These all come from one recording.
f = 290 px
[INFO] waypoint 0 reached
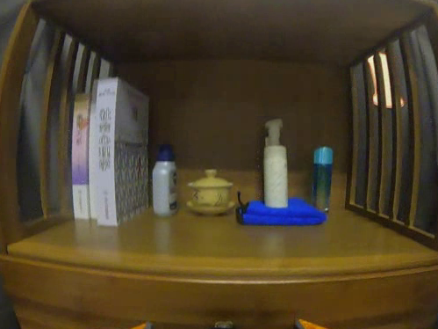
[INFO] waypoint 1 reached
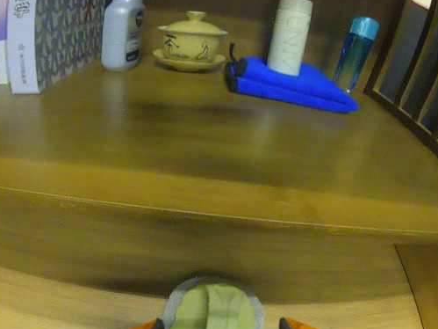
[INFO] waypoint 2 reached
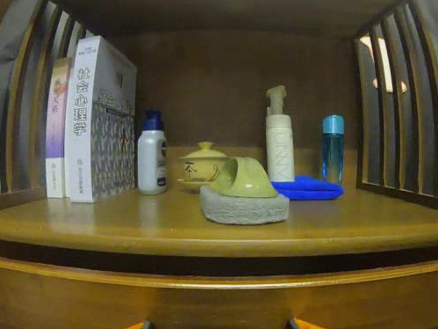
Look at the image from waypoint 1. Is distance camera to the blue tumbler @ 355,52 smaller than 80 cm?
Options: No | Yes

Yes

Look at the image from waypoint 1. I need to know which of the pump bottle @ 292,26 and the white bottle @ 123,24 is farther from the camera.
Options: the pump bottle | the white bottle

the pump bottle

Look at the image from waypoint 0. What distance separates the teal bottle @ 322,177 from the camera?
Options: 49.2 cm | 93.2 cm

49.2 cm

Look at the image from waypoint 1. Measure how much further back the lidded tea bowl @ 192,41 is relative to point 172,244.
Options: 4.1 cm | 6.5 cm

4.1 cm

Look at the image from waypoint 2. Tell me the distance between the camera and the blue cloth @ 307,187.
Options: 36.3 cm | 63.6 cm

36.3 cm

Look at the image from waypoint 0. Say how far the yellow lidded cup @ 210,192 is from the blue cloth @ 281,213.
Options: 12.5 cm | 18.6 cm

12.5 cm

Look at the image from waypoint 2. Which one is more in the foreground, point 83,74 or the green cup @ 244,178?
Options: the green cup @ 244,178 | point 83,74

the green cup @ 244,178

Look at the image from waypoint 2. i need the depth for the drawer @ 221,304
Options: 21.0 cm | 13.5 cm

13.5 cm

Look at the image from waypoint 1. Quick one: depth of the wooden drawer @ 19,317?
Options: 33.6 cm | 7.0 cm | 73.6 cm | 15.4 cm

15.4 cm

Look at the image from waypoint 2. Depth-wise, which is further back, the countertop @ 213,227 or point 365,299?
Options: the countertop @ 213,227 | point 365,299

the countertop @ 213,227

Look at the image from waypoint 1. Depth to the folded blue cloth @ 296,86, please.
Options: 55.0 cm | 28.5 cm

28.5 cm

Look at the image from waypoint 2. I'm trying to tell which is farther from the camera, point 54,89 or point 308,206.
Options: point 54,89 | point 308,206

point 54,89

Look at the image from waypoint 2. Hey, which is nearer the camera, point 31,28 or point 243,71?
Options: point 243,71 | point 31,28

point 31,28

